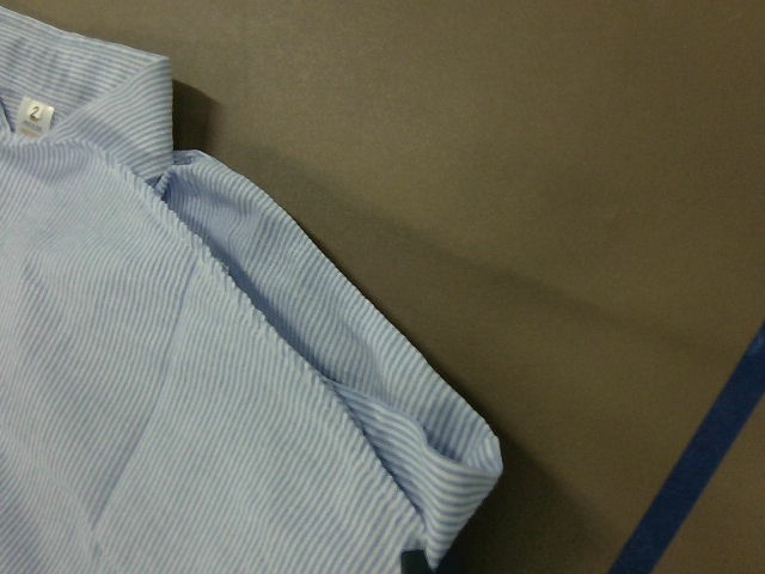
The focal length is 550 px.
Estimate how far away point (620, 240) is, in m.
0.18
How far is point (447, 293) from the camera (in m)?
0.20
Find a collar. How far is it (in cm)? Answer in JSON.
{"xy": [108, 90], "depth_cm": 25.4}
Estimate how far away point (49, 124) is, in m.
0.27
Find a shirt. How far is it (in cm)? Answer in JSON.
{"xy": [216, 411], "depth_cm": 20.1}
